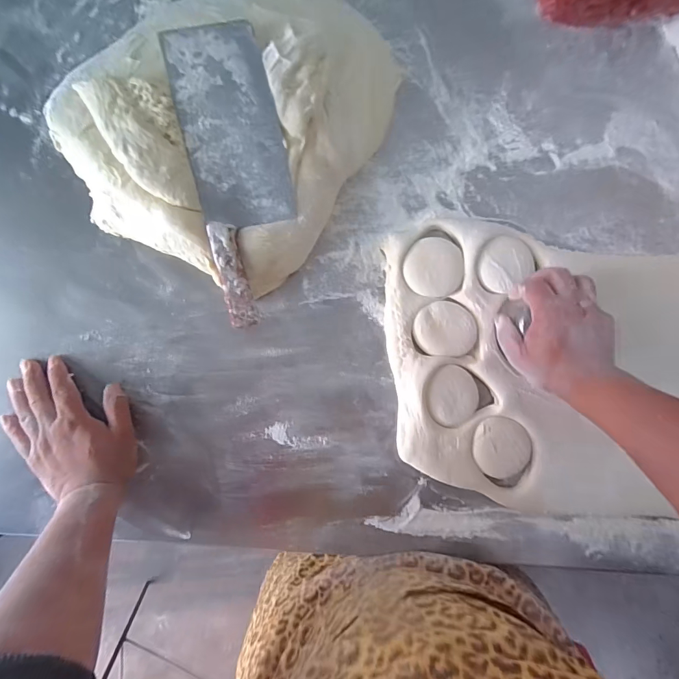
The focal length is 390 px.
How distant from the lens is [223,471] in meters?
0.481

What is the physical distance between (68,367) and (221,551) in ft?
3.258

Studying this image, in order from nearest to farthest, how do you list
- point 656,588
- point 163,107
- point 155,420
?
point 163,107, point 155,420, point 656,588

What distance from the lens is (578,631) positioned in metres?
1.302

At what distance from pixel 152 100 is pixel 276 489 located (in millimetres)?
459

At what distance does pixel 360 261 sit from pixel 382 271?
0.097ft

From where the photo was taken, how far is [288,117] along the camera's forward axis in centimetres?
42.8

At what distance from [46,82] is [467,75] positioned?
52.4 cm

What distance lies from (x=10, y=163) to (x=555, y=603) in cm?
177.8

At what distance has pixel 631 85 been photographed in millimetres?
514

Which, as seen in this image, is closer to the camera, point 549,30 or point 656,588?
point 549,30

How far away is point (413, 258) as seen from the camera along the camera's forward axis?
0.478 meters

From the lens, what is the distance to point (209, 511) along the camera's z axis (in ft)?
1.562

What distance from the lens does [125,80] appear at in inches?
16.14

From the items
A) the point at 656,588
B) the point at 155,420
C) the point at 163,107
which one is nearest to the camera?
the point at 163,107

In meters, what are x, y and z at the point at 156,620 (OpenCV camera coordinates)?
(-0.554, 0.850, 1.171)

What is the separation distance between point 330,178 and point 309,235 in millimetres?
71

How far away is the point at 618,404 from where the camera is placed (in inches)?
13.89

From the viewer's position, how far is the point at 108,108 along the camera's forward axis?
1.341 feet

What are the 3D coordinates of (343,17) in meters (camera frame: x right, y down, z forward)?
(0.004, -0.373, 0.449)

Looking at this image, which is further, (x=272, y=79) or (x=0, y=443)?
(x=0, y=443)

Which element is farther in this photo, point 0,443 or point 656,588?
point 656,588

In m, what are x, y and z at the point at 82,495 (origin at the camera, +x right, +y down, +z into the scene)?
(-0.264, 0.161, 0.399)
